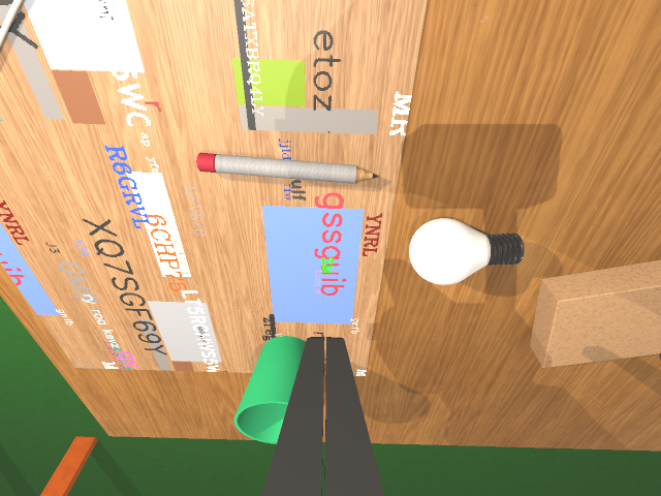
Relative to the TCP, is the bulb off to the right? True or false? True
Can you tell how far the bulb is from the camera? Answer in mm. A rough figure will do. 240mm
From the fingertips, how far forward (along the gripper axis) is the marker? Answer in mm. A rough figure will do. 153mm
